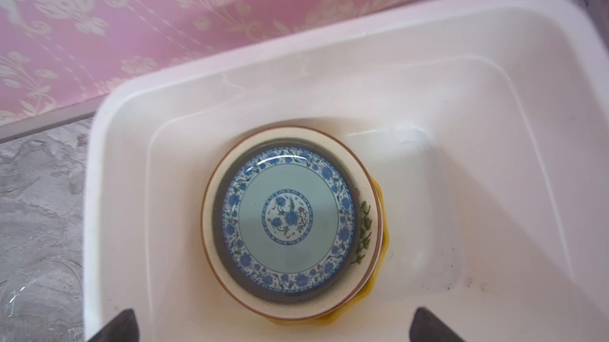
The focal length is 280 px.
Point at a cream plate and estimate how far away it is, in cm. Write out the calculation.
Pixel: (285, 309)
Opposite edges: (201, 227), (385, 219)
Apparent span = sqrt((385 - 201)^2 + (227 - 219)^2) = 184 px
Real span ≈ 18.4 cm
Depth = focal length * real span / apparent span = 280 * 18.4 / 184 = 28.0 cm
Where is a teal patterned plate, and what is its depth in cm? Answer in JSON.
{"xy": [287, 217], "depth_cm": 29.5}
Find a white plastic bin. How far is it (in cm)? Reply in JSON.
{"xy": [541, 191], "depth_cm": 19.1}
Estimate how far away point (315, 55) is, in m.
0.194
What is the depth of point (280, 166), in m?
0.304
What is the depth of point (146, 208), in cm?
24.0
